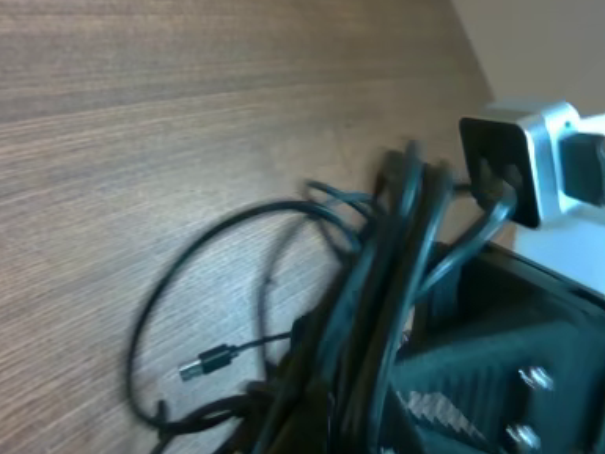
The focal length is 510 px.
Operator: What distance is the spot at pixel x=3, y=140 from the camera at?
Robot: Approx. 29.5 centimetres
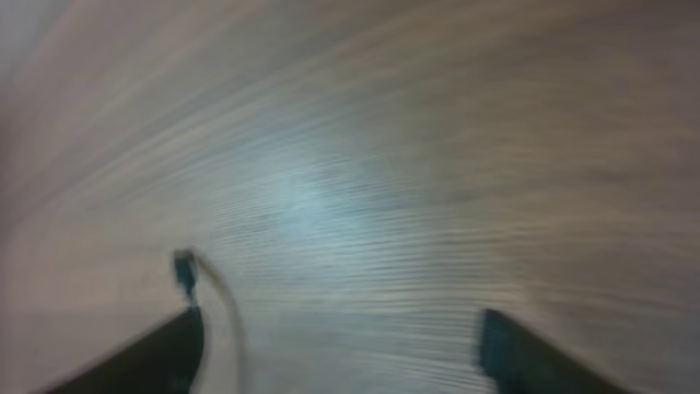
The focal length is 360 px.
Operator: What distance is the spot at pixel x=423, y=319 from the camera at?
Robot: Approx. 16.6 centimetres
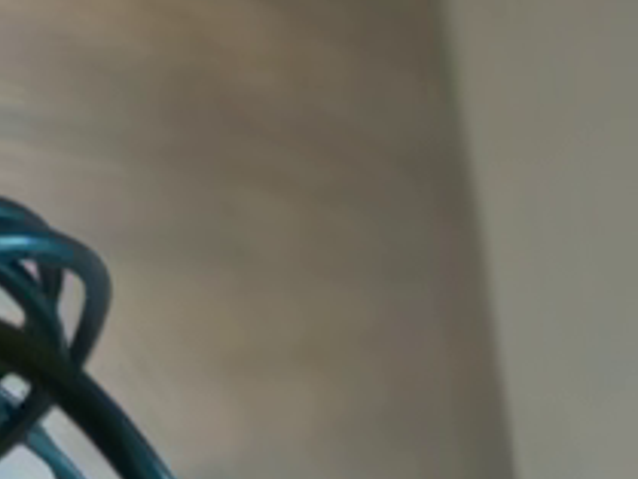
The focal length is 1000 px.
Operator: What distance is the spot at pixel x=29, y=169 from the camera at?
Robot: Approx. 40.2 centimetres
